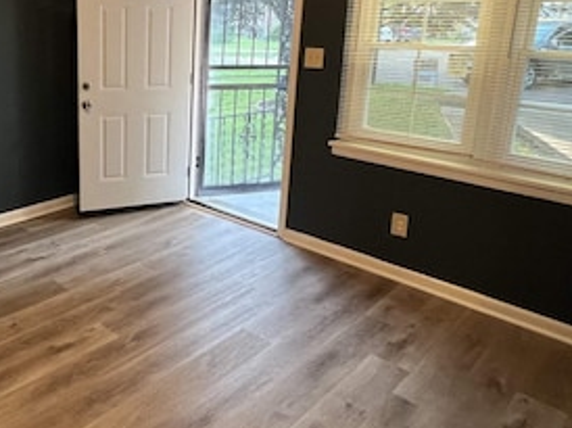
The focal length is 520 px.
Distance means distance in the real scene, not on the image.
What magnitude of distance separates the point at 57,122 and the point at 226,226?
4.96 feet

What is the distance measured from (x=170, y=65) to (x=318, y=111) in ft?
4.05

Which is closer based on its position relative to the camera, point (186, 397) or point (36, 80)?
point (186, 397)

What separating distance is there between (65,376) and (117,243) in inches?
53.8

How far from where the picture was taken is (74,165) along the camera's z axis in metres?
3.89

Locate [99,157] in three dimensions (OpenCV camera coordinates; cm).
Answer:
(-140, -42, 369)

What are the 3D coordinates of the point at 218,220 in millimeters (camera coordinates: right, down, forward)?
(-548, 35, 4025)

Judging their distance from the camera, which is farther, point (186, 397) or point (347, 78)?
point (347, 78)

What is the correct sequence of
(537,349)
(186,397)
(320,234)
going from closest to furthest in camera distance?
1. (186,397)
2. (537,349)
3. (320,234)

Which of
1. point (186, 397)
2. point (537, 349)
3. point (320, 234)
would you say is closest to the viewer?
point (186, 397)

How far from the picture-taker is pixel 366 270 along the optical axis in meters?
3.47

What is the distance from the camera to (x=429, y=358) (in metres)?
2.73

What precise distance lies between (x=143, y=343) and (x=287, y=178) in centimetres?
163

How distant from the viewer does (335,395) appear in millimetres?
2375

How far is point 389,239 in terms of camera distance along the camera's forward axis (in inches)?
134

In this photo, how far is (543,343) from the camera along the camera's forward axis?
118 inches

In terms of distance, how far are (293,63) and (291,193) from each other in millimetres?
863

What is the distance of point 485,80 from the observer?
2934mm

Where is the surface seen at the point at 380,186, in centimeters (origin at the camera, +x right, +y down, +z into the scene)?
(50, -19, 335)

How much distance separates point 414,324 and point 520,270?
59cm

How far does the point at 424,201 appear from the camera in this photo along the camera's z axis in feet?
10.6

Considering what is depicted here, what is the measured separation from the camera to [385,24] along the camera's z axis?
3.11 metres
